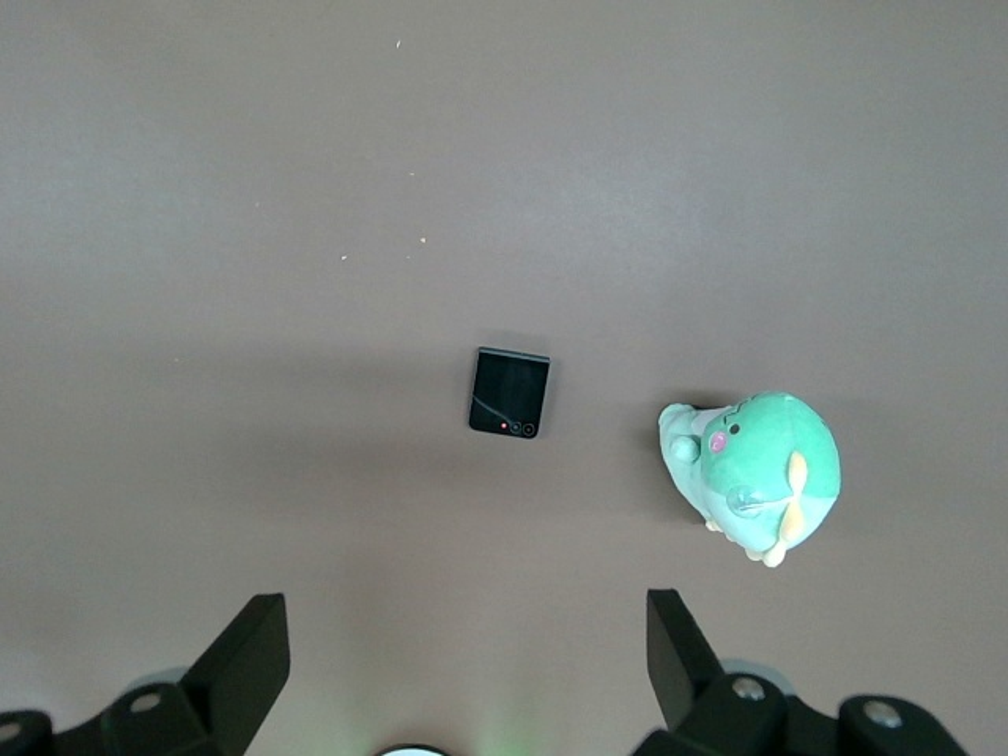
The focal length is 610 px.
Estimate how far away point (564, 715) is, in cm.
68.1
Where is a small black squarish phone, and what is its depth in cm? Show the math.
Location: (509, 392)
Opposite edges: (502, 433), (515, 352)
Span in the image = √((515 − 502)² + (433 − 352)²) = 82 px
Physical span ≈ 8.3 cm
Depth = focal length × physical span / span in the image = 610 × 8.3 / 82 = 61.7 cm
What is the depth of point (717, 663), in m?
0.113
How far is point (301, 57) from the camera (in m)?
0.573
